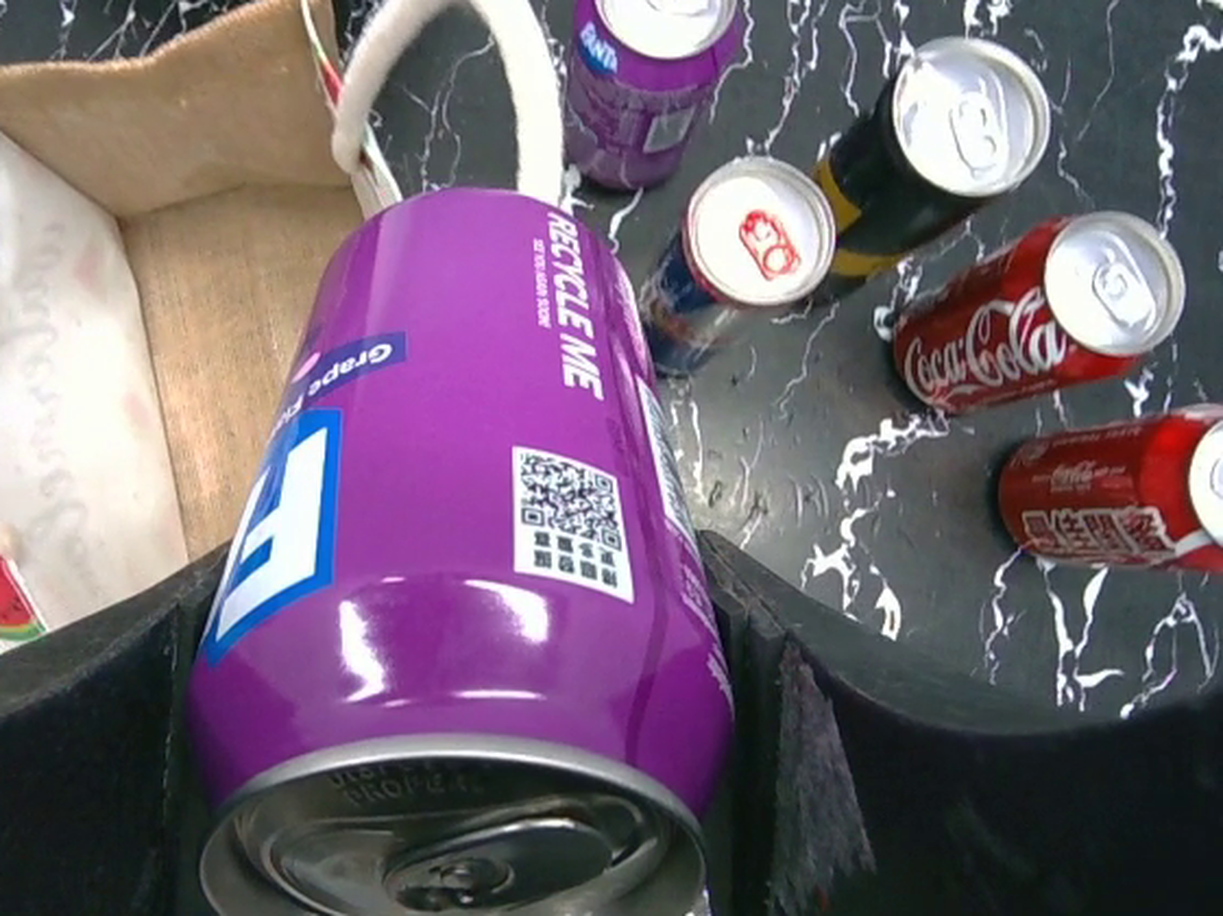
### Determine whether the purple can at (465, 707) or the bag at (112, 234) is closer to the camera.
The purple can

### Not the length, the width: how wide is the red Coke can at (1071, 304)? (in centimeters)
5.9 centimeters

### What's the camera's distance to the red Coke can at (1071, 304)? (in centimeters)
31.0 centimeters

### Distance between the red Coke can at (1071, 304) and the purple can at (465, 707) please
(in centimeters)
31.7 centimeters

